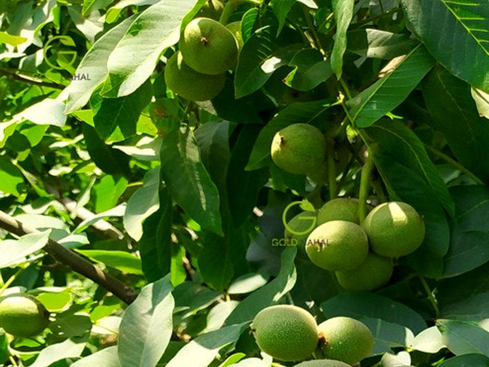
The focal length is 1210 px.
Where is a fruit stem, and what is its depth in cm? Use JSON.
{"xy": [365, 187], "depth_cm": 87.7}
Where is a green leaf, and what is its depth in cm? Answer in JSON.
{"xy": [460, 121], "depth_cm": 86.3}
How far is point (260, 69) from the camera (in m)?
0.880
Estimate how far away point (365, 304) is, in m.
0.839
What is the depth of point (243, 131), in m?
0.956
